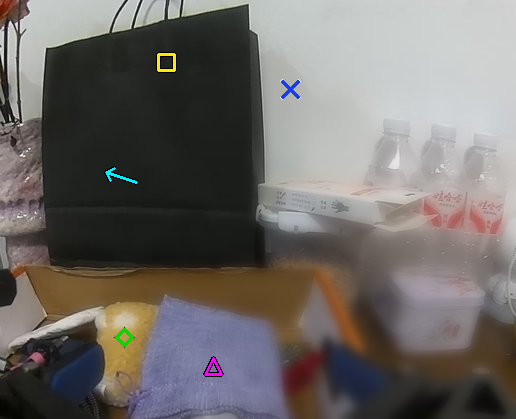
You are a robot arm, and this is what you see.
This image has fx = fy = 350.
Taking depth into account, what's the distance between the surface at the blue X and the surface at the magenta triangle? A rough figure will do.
33 centimeters
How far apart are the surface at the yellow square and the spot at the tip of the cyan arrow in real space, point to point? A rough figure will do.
13 centimeters
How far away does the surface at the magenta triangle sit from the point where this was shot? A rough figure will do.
20 centimeters
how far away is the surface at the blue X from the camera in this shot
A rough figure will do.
41 centimeters
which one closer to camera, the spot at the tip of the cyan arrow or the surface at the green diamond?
The surface at the green diamond
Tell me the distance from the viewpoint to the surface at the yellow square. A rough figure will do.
31 centimeters
